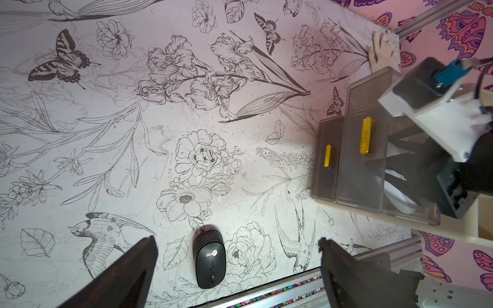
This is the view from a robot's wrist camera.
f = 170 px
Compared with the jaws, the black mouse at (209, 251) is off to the left.
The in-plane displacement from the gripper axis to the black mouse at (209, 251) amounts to 5.1cm left and 20.1cm down.
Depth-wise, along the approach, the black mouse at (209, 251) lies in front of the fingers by 13.7cm.
